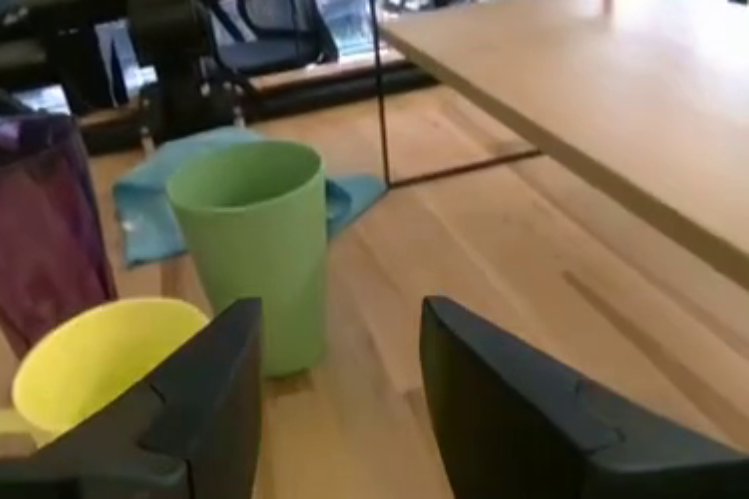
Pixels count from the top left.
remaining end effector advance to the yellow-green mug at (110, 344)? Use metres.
0.178

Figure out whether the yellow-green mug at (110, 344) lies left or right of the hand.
left

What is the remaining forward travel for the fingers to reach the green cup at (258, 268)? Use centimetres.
20.9

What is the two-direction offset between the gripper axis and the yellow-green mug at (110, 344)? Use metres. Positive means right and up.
[-0.099, -0.116]

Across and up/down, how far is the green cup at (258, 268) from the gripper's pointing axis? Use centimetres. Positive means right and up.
[-2.7, -8.9]

